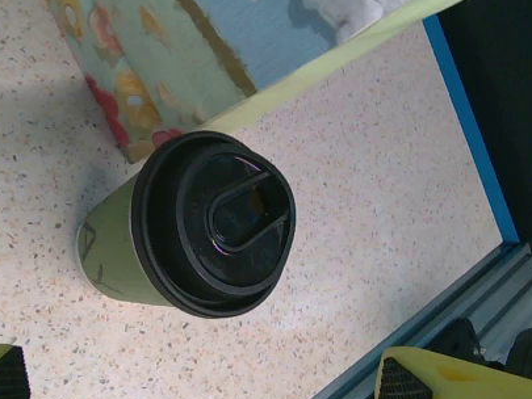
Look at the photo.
**Question:** How far are you from the black lid seen at column 213, row 217? Measure from the fingertips.
**Answer:** Close to 5.5 in.

